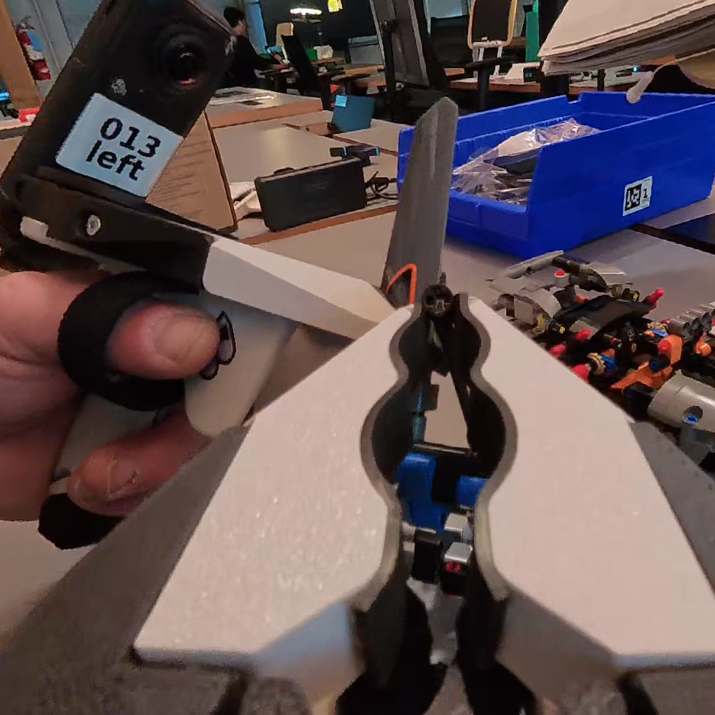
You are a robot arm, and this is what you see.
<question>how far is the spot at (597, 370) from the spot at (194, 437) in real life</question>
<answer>about 21.9 cm</answer>
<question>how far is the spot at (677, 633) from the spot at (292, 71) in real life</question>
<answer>about 522.0 cm</answer>
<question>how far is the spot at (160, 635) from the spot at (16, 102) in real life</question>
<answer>about 520.8 cm</answer>
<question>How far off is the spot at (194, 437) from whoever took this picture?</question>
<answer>about 21.4 cm</answer>
